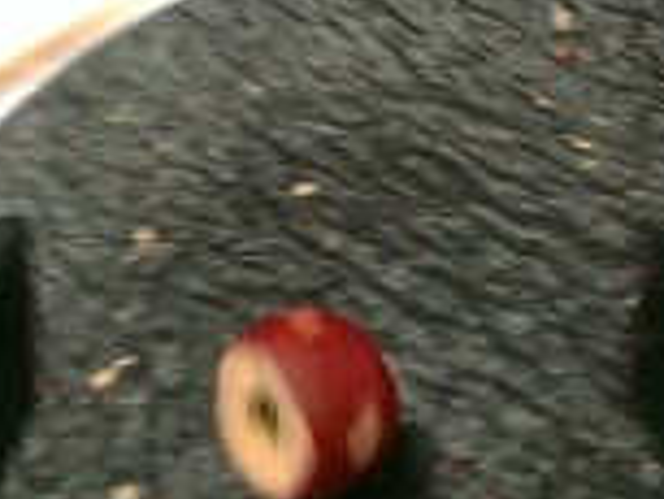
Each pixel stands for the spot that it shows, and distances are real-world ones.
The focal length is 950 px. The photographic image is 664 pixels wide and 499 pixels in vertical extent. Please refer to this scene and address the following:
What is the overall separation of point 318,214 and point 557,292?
55mm

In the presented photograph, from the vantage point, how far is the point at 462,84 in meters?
0.215

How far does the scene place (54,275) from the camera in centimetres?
21.7

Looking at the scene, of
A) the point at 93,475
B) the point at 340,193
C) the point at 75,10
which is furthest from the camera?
the point at 75,10

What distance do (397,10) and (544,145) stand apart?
5.6 centimetres

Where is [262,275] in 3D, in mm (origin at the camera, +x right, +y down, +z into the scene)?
(-15, 5, 203)

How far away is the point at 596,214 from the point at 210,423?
0.085m

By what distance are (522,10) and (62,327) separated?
0.126 meters

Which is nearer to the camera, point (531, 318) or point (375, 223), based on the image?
point (531, 318)

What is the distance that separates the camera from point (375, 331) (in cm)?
18.7

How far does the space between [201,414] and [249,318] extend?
2.3 cm

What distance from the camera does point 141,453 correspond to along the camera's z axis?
18.4 cm

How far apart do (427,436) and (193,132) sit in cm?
10.0

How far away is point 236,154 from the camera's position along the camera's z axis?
0.737ft

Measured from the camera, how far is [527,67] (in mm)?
211

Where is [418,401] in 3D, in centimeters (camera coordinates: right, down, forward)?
(1.5, 2.7, 17.5)

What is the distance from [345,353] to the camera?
0.534 ft

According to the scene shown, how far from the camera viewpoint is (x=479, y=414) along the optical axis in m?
0.170

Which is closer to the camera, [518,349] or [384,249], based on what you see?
[518,349]

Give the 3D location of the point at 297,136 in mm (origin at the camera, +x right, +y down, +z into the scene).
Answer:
(-9, -27, 222)

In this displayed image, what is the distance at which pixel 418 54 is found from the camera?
0.731 feet

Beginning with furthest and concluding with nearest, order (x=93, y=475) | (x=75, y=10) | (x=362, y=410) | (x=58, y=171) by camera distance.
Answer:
1. (x=75, y=10)
2. (x=58, y=171)
3. (x=93, y=475)
4. (x=362, y=410)

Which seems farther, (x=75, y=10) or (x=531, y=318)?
(x=75, y=10)
